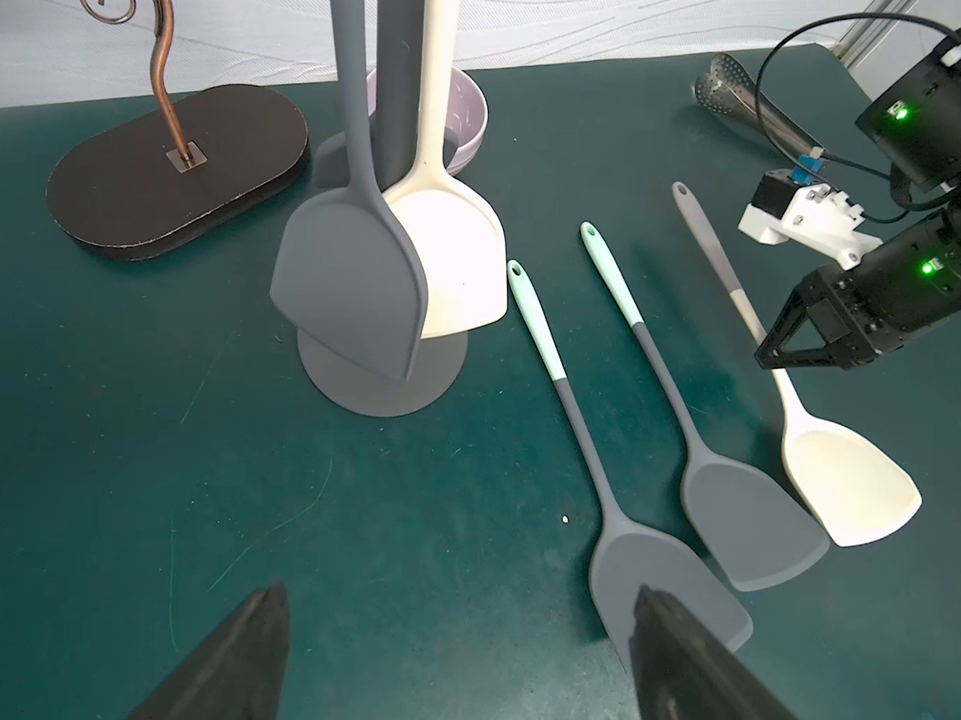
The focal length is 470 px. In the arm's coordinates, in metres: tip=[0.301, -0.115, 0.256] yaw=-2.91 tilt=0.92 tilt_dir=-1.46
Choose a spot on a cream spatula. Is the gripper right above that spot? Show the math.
Cream spatula: at (461, 263)
Where the gripper would land: (404, 601)
Error right in the picture ~ 0.017 m
Error up in the picture ~ 0.159 m
Picture right, in the arm's axes = (cos(yaw), sin(yaw)) = (cos(-2.91), sin(-2.91)) = (-0.973, -0.230)
Picture up, in the arm's axes = (-sin(yaw), cos(yaw)) = (0.230, -0.973)
Move = error right * picture right + error up * picture up = 0.017 * (-0.973, -0.230) + 0.159 * (0.230, -0.973) = (0.020, -0.159) m
Goal = tip + move = (0.301, -0.115) + (0.020, -0.159) = (0.321, -0.274) m
Length of the move = sqrt(0.020**2 + (-0.159)**2) = 0.160 m
Lined up (within 0.02 m)? 0.160 >= 0.02, so no
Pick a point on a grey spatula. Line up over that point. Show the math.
Grey spatula: at (357, 291)
Where the gripper would land: (404, 601)
Error right in the picture ~ -0.037 m
Error up in the picture ~ 0.137 m
Picture right, in the arm's axes = (cos(yaw), sin(yaw)) = (cos(-2.91), sin(-2.91)) = (-0.973, -0.230)
Picture up, in the arm's axes = (-sin(yaw), cos(yaw)) = (0.230, -0.973)
Move = error right * picture right + error up * picture up = -0.037 * (-0.973, -0.230) + 0.137 * (0.230, -0.973) = (0.068, -0.125) m
Goal = tip + move = (0.301, -0.115) + (0.068, -0.125) = (0.369, -0.240) m
Length of the move = sqrt(0.068**2 + (-0.125)**2) = 0.142 m
Lined up already (within 0.02 m)? 0.142 >= 0.02, so no
